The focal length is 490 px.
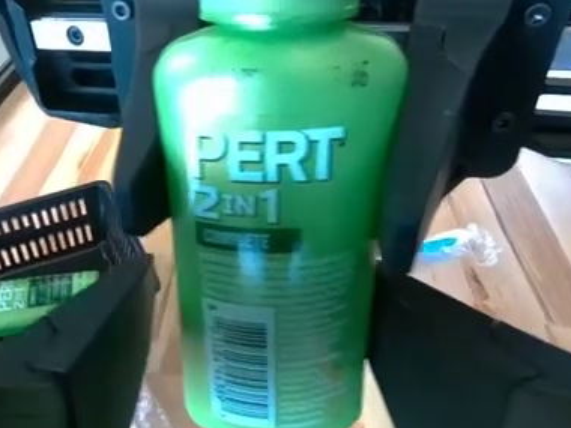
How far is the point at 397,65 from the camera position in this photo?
0.078 m

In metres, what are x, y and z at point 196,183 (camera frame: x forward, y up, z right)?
(0.079, 0.005, -0.015)

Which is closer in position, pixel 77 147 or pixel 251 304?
pixel 251 304

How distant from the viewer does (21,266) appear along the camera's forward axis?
33.8 centimetres

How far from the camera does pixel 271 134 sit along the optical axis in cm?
7.4

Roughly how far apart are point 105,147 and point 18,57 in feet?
1.106

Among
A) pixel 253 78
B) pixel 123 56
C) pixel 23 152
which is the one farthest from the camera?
pixel 23 152

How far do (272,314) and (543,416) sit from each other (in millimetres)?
41

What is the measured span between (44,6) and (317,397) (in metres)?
0.133

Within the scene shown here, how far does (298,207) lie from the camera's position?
7.9 centimetres

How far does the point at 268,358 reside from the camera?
0.088m

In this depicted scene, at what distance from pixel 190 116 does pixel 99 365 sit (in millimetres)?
40

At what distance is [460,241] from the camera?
425mm

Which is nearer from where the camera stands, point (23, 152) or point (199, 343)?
point (199, 343)

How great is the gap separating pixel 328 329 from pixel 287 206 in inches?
0.96

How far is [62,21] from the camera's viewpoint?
0.136 m

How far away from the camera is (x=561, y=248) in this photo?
0.436 m

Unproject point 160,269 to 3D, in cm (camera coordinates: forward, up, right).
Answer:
(36.5, -4.3, -9.7)

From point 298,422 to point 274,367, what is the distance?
15 mm

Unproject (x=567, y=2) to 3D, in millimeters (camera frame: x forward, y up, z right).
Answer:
(109, 44, 57)

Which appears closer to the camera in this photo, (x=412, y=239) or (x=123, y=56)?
(x=412, y=239)

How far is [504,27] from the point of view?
0.368ft

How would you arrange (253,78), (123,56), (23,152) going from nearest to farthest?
(253,78), (123,56), (23,152)
